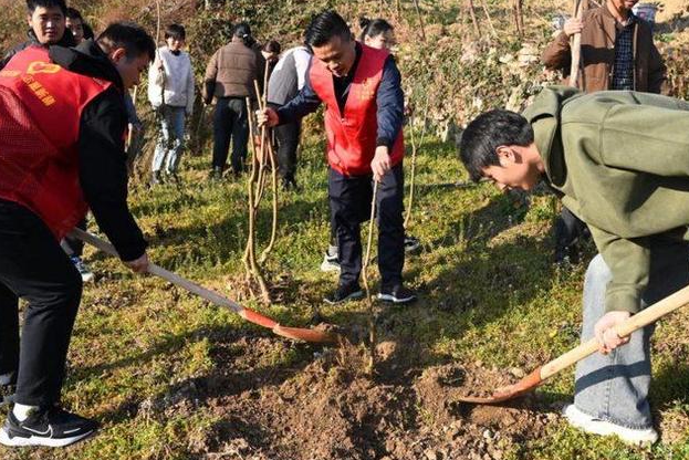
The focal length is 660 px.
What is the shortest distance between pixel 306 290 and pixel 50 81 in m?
2.41

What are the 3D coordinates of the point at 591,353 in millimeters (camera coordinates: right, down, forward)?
(996, 496, 2680)

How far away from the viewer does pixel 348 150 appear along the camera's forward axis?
4167 millimetres

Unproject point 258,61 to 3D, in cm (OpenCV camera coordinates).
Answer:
(-99, -194, 743)

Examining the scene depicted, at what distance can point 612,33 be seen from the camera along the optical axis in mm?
4066

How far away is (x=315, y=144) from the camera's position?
937 centimetres

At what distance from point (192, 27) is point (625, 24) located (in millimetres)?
11507

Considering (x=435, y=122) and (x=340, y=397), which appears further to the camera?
(x=435, y=122)

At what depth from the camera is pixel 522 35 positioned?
9.27 metres

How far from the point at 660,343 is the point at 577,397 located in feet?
2.90

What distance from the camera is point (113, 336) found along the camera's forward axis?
402 cm

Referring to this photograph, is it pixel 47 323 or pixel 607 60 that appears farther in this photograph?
pixel 607 60

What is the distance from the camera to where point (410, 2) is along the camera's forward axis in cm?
1276

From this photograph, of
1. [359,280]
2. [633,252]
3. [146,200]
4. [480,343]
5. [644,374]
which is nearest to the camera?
[633,252]

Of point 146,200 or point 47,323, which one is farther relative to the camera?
point 146,200

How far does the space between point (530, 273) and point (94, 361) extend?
2.85m

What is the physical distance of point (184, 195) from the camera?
661cm

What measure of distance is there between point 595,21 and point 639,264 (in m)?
2.24

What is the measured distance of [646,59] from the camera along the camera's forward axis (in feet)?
13.6

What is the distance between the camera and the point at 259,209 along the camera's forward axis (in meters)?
6.24

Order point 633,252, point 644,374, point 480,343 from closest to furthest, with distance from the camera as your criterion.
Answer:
point 633,252, point 644,374, point 480,343

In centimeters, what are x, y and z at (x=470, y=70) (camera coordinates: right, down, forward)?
(182, -231, 936)

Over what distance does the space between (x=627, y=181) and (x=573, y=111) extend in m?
0.30
